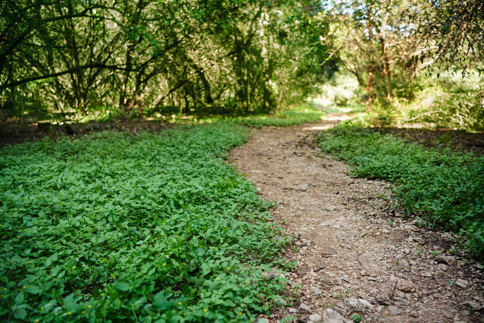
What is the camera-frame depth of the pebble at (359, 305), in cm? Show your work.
Edge pixels: (343, 303), (372, 306)
Actual span across the line of sight ≈ 28.9 cm
Span in pixels = √((372 - 343)² + (306 - 303)²) = 29 px
Focal length ≈ 280 px
Distance = focal length · actual span / span in pixels = 280 · 28.9 / 29 = 279.0 cm
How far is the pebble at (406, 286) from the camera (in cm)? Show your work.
Edge pixels: (397, 284), (413, 287)
Actual span across the line of sight ≈ 18.0 cm
Span in pixels = √((413 - 397)² + (287 - 284)²) = 16 px
Distance = focal length · actual span / span in pixels = 280 · 18.0 / 16 = 315.0 cm
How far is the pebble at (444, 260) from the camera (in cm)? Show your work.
Edge pixels: (435, 257), (455, 261)
Actual span across the line of sight ≈ 24.2 cm
Span in pixels = √((455 - 435)² + (261 - 257)²) = 20 px
Distance = focal length · actual span / span in pixels = 280 · 24.2 / 20 = 338.8 cm
